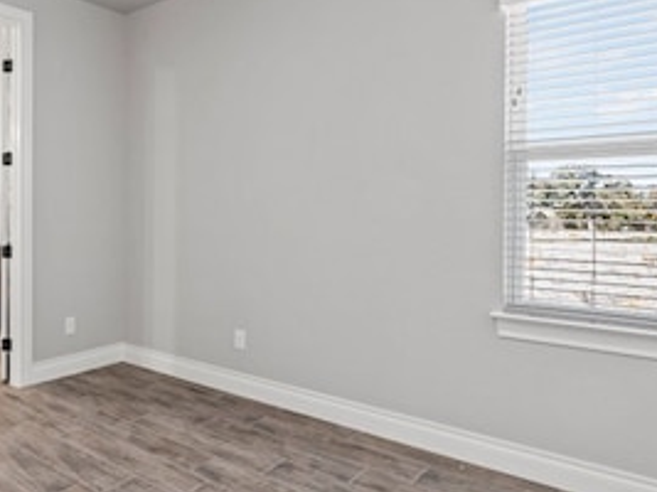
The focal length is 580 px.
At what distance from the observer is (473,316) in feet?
9.94

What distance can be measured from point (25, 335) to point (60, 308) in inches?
13.0

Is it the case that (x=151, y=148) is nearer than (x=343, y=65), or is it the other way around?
(x=343, y=65)

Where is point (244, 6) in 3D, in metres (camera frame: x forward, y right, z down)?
(3.60, -0.55, -1.53)

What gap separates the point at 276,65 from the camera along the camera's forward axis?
3510mm

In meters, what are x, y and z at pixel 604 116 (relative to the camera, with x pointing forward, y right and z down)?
(2.73, 1.06, -0.55)

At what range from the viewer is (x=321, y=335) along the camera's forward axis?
346cm

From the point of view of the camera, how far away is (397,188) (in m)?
3.17

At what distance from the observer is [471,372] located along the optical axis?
306cm

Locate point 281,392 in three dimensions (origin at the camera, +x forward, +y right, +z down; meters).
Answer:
(3.60, -0.33, 0.86)

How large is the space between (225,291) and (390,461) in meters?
1.43

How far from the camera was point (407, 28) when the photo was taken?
3.08m

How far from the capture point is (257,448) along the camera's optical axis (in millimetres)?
2988

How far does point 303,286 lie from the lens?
3514mm

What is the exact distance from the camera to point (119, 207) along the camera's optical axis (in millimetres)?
4216

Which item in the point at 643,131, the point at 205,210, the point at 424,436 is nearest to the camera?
the point at 643,131

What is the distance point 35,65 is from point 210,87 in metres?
1.20

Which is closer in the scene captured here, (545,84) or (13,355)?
(545,84)

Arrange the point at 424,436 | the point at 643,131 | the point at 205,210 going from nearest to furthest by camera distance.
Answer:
the point at 643,131
the point at 424,436
the point at 205,210

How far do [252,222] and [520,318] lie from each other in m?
1.58

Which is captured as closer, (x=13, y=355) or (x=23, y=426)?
(x=23, y=426)

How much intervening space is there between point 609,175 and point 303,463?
71.3 inches

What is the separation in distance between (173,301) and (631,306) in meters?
2.61
